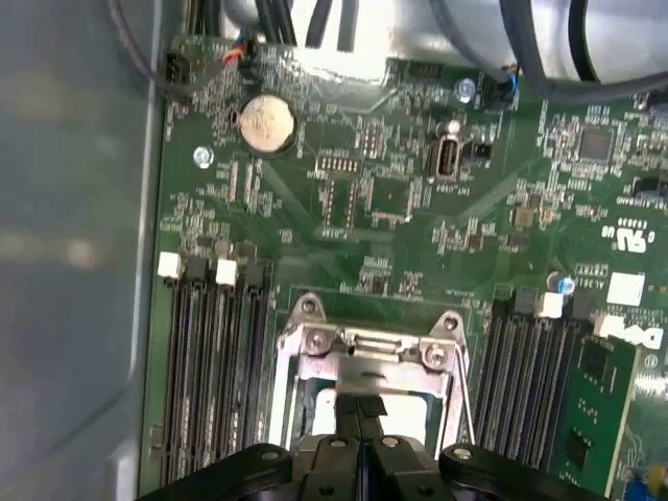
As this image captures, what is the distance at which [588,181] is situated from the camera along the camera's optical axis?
158 mm

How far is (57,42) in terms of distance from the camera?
0.331 ft

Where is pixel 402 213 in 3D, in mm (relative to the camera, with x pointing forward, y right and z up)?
(161, 27, 17)

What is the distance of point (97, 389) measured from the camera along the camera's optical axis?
14.0 cm

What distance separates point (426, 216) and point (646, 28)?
0.117 meters

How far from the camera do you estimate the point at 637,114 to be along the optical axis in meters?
0.155

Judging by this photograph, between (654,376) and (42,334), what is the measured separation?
0.218 meters

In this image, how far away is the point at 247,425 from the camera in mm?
170

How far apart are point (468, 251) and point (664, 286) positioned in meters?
0.080

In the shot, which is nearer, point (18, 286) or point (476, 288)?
point (18, 286)

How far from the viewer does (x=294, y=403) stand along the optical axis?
16.6cm

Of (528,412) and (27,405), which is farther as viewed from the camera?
(528,412)

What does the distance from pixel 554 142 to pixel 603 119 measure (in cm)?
2.0

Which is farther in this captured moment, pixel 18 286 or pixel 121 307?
pixel 121 307

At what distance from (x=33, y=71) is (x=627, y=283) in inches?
8.07

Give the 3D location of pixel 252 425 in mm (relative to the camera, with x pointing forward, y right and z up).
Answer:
(170, -33, -69)

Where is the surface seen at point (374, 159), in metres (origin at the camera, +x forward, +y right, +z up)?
(0.158, 0.016, 0.037)

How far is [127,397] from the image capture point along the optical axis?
0.527 feet

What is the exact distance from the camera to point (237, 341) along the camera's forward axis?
6.51 inches

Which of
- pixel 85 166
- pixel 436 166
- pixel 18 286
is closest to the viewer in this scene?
pixel 18 286

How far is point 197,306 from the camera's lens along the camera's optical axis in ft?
0.535

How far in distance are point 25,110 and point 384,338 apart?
0.427ft

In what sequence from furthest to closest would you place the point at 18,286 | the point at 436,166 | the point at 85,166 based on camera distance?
the point at 436,166
the point at 85,166
the point at 18,286
